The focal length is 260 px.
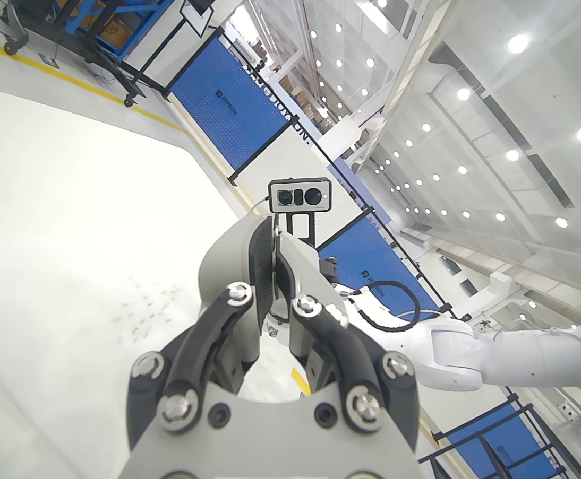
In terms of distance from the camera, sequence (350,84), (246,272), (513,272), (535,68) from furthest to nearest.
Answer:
(350,84), (513,272), (535,68), (246,272)

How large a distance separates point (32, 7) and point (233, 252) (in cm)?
249.8

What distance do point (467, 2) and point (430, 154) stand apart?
2904 millimetres

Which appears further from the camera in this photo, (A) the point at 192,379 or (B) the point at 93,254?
(B) the point at 93,254

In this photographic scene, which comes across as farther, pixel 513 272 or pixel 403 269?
pixel 513 272

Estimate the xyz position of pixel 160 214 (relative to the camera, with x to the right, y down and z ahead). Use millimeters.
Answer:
(-225, -44, 427)

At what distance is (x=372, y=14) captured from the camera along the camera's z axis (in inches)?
155.39

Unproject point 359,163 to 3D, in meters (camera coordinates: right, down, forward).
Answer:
(1.668, -1.854, 6.223)

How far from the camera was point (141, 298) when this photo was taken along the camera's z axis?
0.952 feet

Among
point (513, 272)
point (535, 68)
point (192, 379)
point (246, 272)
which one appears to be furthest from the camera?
point (513, 272)

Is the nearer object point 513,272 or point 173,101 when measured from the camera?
point 173,101

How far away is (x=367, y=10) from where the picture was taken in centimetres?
394.2

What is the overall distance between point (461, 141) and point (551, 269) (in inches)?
107.57

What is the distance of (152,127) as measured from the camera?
2362mm

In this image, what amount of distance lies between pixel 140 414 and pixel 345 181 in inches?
132.53

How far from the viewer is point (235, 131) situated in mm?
3250

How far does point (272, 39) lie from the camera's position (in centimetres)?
546.7

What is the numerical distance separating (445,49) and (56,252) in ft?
16.749

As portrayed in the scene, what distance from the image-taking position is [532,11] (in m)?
2.433

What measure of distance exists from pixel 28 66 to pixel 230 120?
2.111m

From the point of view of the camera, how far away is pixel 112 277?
274mm

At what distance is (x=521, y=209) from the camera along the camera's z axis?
4.500 metres

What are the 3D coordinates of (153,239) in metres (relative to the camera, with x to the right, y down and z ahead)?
(-0.208, 0.000, 0.372)
